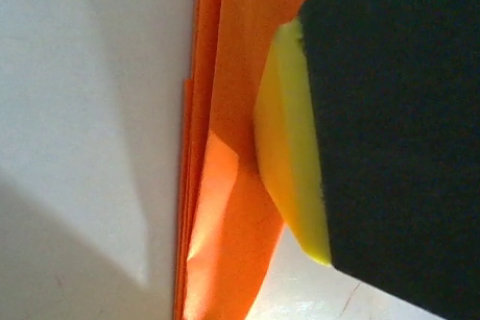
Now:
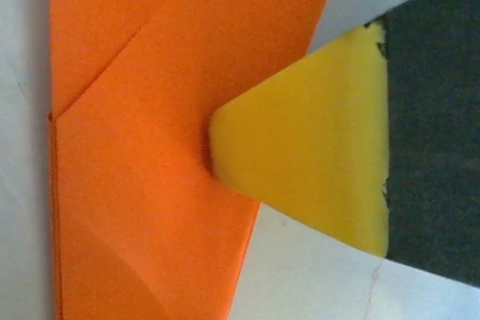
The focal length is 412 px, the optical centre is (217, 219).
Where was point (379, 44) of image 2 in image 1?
moved
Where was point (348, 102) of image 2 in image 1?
moved
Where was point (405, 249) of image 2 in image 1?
moved
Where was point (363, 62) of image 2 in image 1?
moved
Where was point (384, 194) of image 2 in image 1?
moved
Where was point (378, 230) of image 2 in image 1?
moved
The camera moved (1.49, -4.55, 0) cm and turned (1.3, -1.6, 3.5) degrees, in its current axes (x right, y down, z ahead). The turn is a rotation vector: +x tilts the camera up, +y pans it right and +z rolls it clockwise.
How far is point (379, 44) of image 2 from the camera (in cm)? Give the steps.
Match in image 1: it moved, so can't triangulate
Depth ≈ 5.8 cm
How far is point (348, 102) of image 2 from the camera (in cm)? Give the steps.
Match in image 1: it moved, so can't triangulate
Depth ≈ 6.2 cm
